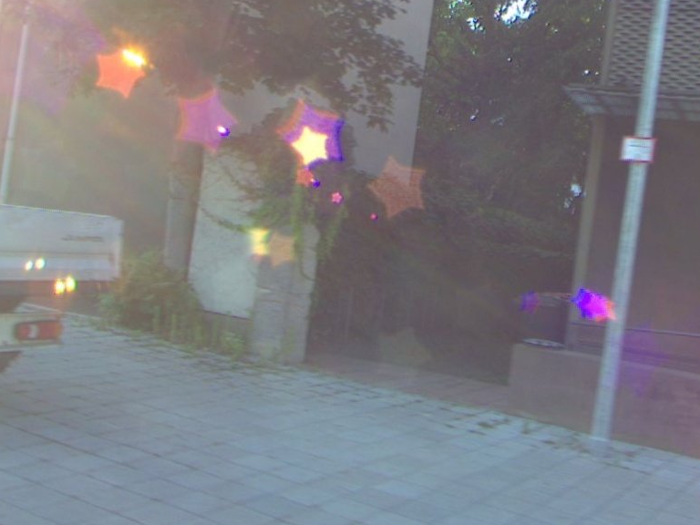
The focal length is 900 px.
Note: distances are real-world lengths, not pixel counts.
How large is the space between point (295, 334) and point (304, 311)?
1.02 ft

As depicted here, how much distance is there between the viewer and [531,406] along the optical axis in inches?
326

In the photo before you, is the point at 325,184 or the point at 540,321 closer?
the point at 325,184

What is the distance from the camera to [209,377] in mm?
8527

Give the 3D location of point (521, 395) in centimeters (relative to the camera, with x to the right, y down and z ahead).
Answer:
(162, 119, 835)

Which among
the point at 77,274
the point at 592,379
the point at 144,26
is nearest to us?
the point at 77,274

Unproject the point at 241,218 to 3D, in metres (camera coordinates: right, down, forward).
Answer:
(-1.21, -0.49, 10.36)

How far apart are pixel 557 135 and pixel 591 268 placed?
2074cm

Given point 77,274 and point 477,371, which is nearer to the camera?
point 77,274

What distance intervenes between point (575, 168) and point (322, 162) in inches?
655

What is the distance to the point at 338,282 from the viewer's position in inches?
511

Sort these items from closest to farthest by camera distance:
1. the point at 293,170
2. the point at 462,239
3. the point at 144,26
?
the point at 144,26
the point at 293,170
the point at 462,239

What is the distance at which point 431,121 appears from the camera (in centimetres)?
4143

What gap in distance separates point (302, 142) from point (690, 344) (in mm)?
4979

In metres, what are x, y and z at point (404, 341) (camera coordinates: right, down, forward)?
(0.86, 1.18, 13.94)

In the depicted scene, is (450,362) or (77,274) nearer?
(77,274)

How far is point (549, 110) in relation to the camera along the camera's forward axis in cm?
2767

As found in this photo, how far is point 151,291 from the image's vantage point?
10.4 meters

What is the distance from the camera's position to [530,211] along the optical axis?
24.5m

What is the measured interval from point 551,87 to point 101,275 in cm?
2127

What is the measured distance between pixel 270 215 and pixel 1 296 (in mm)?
4830

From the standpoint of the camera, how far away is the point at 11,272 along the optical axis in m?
5.40

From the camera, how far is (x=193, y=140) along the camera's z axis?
1071 cm
